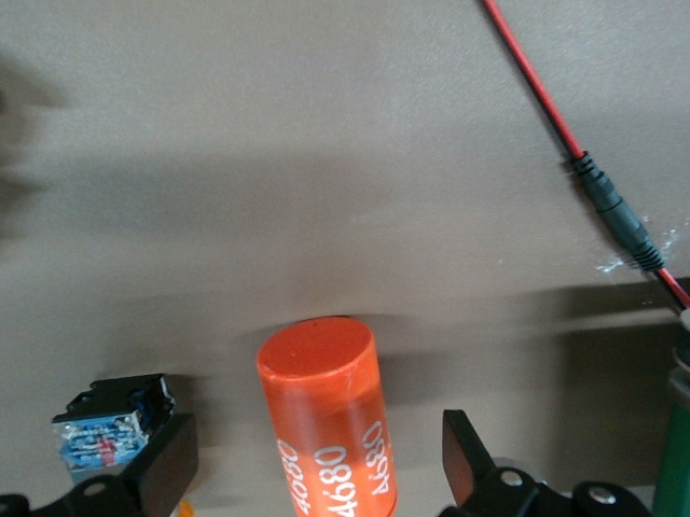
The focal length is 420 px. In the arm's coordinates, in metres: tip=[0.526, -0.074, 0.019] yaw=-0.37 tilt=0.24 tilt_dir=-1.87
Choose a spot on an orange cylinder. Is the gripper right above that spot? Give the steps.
Orange cylinder: at (323, 421)
Going straight down, the gripper lands at: (322, 421)
Gap right in the picture ≈ 0.001 m
Gap up in the picture ≈ 0.011 m
Picture right, in the arm's axes = (cos(yaw), sin(yaw)) = (cos(-0.37), sin(-0.37)) = (0.932, -0.362)
Picture up, in the arm's axes = (-sin(yaw), cos(yaw)) = (0.362, 0.932)
Move = gap right × picture right + gap up × picture up = 0.001 × (0.932, -0.362) + 0.011 × (0.362, 0.932) = (0.005, 0.010) m
New position = tip + move = (0.526, -0.074) + (0.005, 0.010) = (0.531, -0.064) m
Distance to move = √(0.005² + 0.010²) = 0.011 m
Lined up (within 0.02 m)? 0.011 < 0.02, so yes
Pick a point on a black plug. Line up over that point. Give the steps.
Black plug: at (615, 210)
Going straight down, the gripper lands at: (322, 421)
Gap right in the picture ≈ 0.119 m
Gap up in the picture ≈ 0.076 m
Picture right, in the arm's axes = (cos(yaw), sin(yaw)) = (cos(-0.37), sin(-0.37)) = (0.932, -0.362)
Picture up, in the arm's axes = (-sin(yaw), cos(yaw)) = (0.362, 0.932)
Move = gap right × picture right + gap up × picture up = 0.119 × (0.932, -0.362) + 0.076 × (0.362, 0.932) = (0.138, 0.028) m
New position = tip + move = (0.526, -0.074) + (0.138, 0.028) = (0.664, -0.046) m
Distance to move = √(0.138² + 0.028²) = 0.141 m
Lined up before the move (within 0.02 m)? 0.141 ≥ 0.02, so no
